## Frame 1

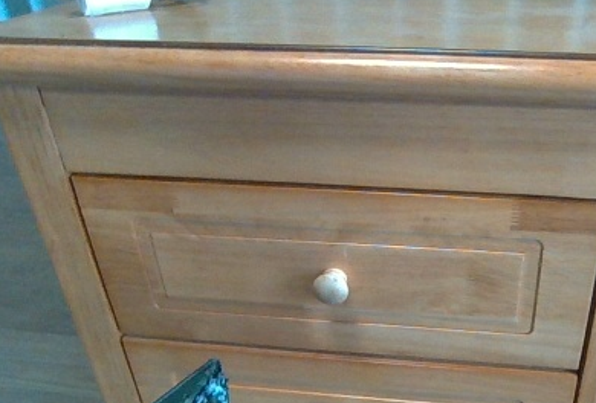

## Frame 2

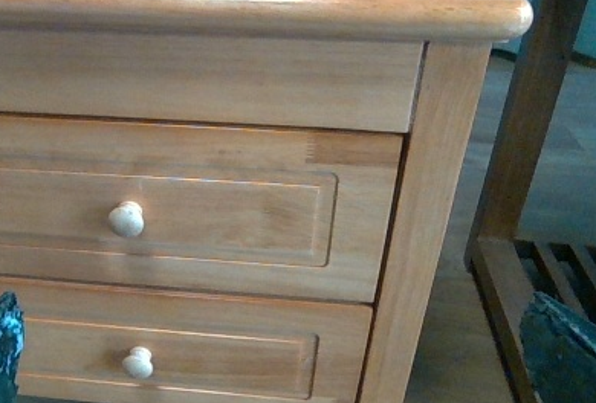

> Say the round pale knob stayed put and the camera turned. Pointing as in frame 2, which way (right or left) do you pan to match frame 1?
left
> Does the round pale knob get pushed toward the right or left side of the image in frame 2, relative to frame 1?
left
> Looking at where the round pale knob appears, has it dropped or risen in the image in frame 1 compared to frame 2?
dropped
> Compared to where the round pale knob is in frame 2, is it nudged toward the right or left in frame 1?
right
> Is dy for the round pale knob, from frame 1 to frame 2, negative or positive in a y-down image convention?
negative
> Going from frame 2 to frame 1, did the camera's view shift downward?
no
